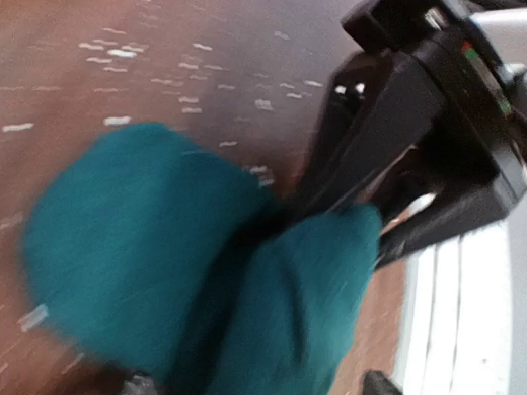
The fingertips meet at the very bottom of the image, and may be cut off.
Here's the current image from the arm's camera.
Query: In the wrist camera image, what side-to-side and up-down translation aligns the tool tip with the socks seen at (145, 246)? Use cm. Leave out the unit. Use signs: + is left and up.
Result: 3.9, 2.9
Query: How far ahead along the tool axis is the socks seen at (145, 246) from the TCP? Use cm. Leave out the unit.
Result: 3.4
